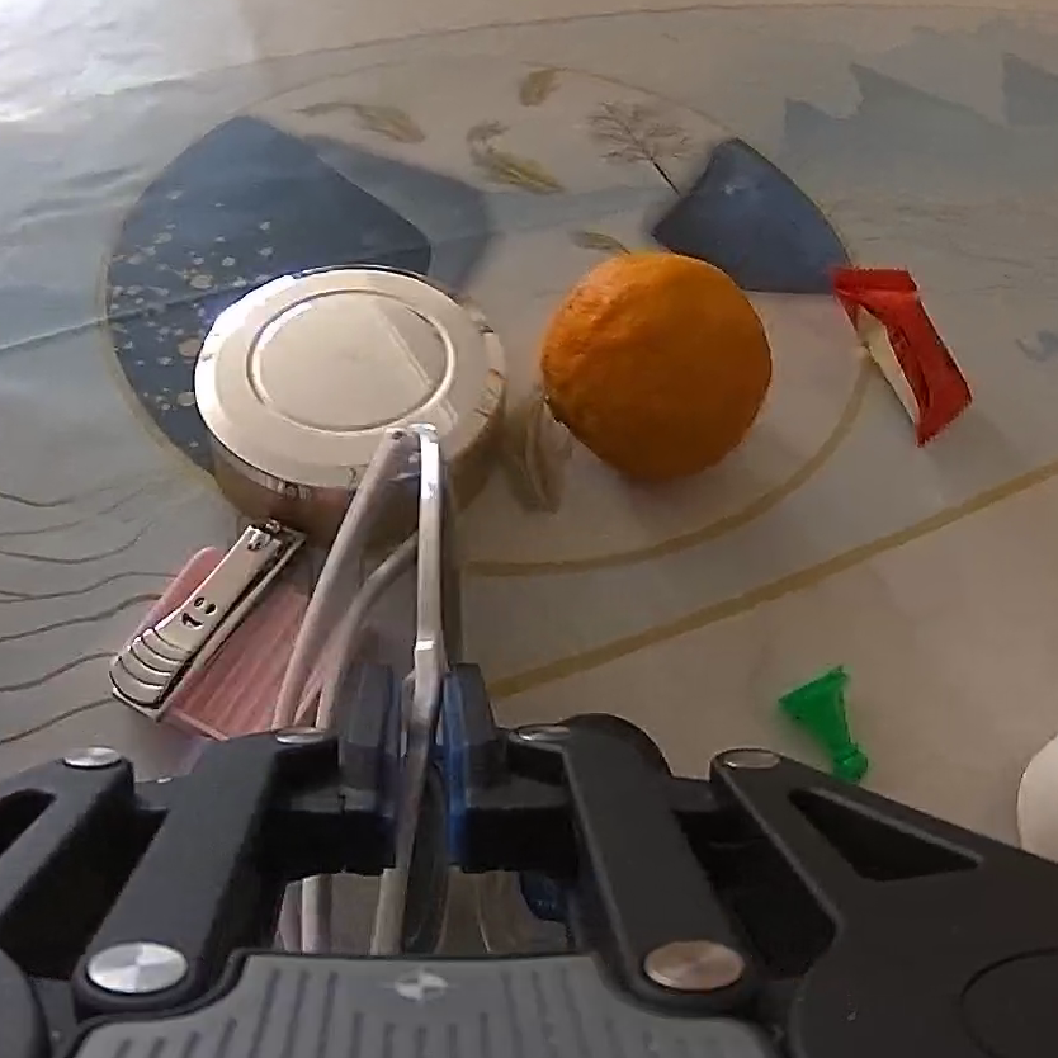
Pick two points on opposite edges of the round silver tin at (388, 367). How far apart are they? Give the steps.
True size ≈ 7.4 cm
Edges: (204, 417), (497, 338)
Size in pixels = √((497 - 204)² + (417 - 338)²) = 303 px
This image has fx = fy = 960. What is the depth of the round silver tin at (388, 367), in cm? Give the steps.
Distance = focal length · true size / size in pixels = 960 · 7.4 / 303 = 23.4 cm
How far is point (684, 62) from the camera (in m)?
0.382
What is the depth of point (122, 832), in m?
0.089
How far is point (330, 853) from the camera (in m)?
0.099
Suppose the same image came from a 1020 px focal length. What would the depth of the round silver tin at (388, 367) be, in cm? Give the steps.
Distance = focal length · true size / size in pixels = 1020 · 7.4 / 303 = 24.9 cm
